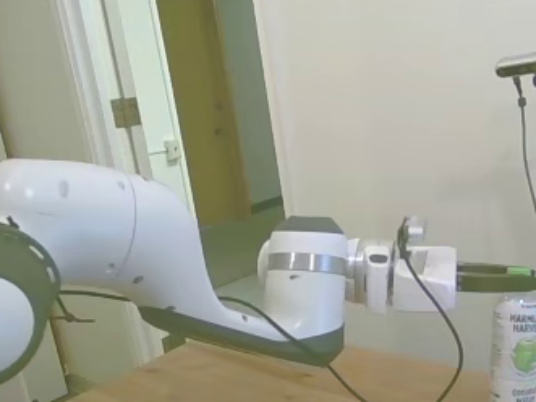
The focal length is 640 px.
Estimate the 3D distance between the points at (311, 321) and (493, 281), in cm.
23.5
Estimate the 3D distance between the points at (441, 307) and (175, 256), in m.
0.30
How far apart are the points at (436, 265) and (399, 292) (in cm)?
8.6
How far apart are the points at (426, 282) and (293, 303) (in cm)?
15.3
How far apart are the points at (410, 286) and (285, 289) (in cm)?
14.3
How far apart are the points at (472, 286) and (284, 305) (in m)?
0.24
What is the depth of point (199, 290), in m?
0.63
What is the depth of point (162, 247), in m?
0.59
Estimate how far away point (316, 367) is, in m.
0.73
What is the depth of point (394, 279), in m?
0.74
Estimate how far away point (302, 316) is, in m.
0.71
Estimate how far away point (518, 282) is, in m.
0.78
